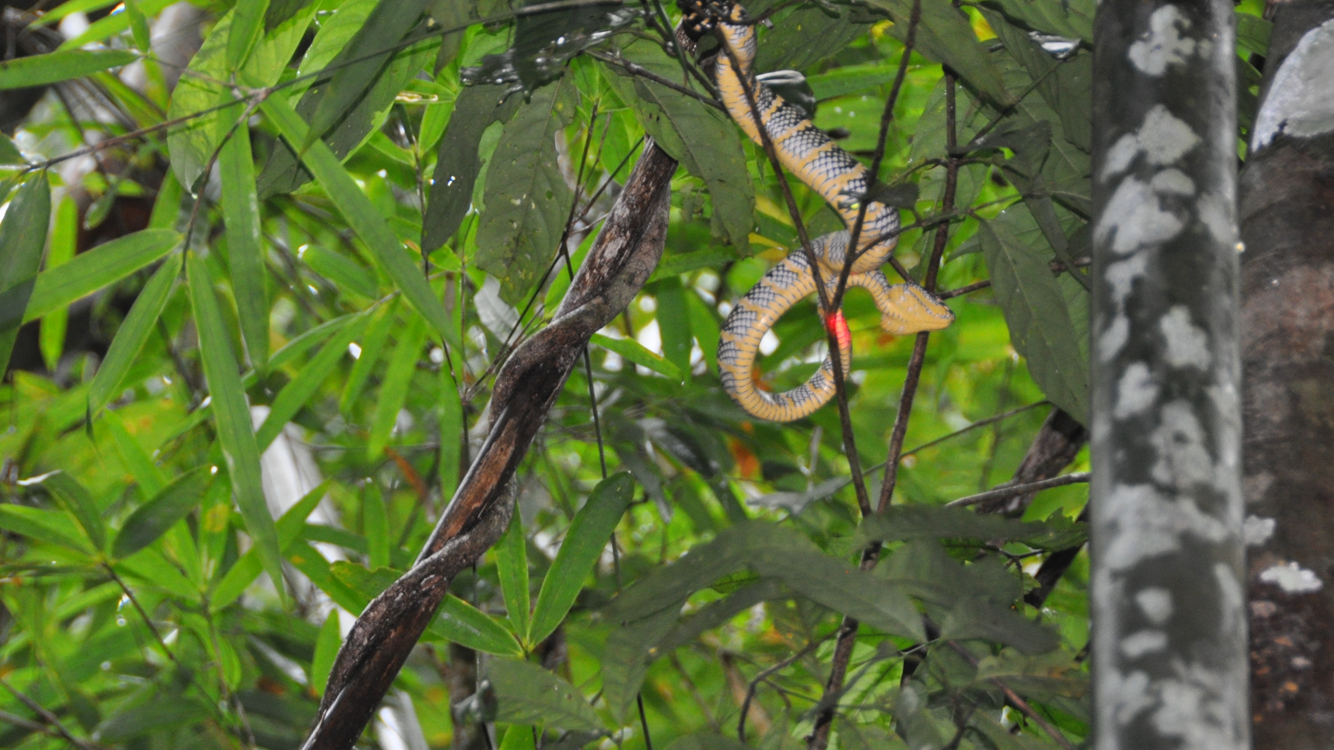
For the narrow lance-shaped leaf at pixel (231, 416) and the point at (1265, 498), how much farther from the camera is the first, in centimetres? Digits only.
22.6
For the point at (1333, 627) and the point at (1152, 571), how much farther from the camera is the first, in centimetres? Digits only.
6.7
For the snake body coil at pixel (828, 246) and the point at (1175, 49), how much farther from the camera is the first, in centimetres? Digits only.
34.5
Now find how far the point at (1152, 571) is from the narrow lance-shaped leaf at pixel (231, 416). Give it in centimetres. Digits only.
45.5
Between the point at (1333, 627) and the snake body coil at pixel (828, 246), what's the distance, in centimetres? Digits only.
37.8
